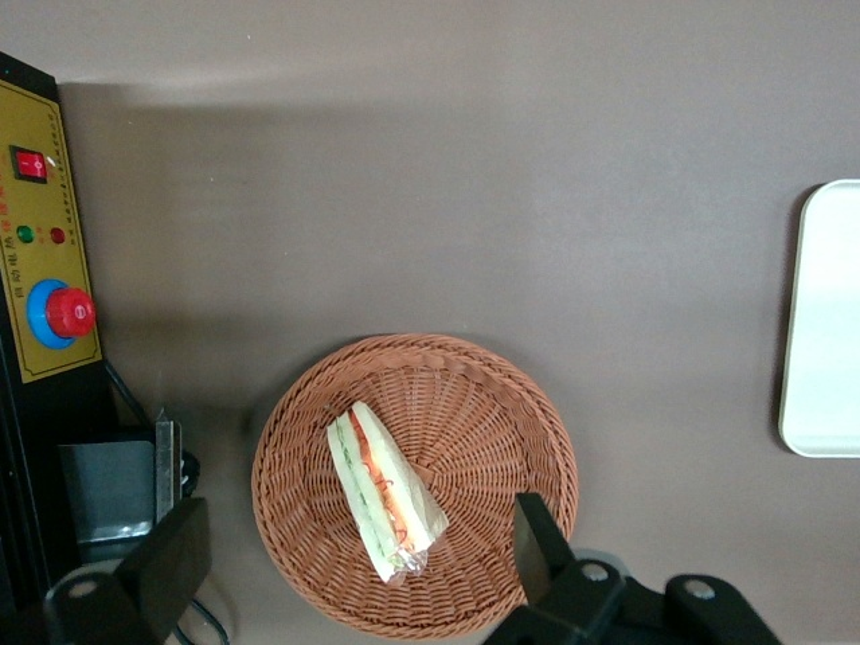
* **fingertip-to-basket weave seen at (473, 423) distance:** 13.5 inches
